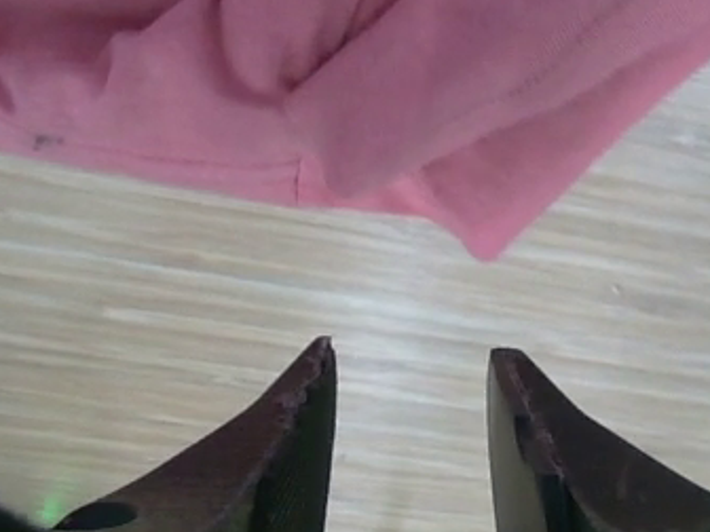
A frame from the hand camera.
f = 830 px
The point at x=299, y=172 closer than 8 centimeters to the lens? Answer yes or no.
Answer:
No
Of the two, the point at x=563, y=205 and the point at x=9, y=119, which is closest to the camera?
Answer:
The point at x=9, y=119
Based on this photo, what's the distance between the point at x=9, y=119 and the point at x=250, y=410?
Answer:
9.3 centimeters
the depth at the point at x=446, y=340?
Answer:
23.6 centimeters
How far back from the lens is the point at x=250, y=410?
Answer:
11.3 centimeters
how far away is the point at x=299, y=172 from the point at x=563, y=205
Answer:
6.5 centimeters
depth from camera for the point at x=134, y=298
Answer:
23.4 centimeters
